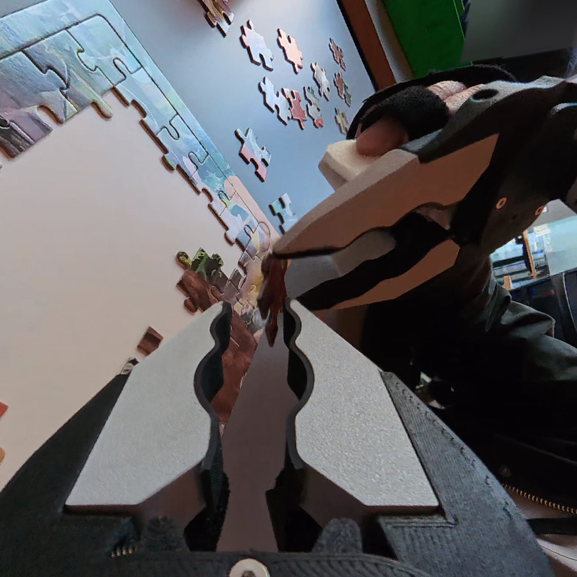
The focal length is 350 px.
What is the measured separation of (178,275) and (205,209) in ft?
0.189

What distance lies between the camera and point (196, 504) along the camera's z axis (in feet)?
0.215

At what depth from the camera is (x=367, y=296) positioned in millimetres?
184

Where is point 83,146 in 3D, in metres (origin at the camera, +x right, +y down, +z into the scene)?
(-0.108, -0.071, 0.188)

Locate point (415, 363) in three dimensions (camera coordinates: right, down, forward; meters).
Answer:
(0.167, 0.106, 0.475)

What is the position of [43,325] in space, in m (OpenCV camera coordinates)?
(-0.108, 0.017, 0.146)

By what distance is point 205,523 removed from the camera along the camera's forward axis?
181 mm

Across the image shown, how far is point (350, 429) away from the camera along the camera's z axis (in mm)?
76

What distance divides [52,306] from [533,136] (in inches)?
8.76

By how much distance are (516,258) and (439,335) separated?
5.267 m

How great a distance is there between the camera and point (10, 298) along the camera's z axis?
0.139m

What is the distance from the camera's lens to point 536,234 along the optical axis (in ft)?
17.045

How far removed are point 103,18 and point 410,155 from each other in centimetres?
20.2

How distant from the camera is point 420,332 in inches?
18.15

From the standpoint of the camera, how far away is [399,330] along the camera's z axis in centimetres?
45.6

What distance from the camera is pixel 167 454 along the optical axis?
0.067 m
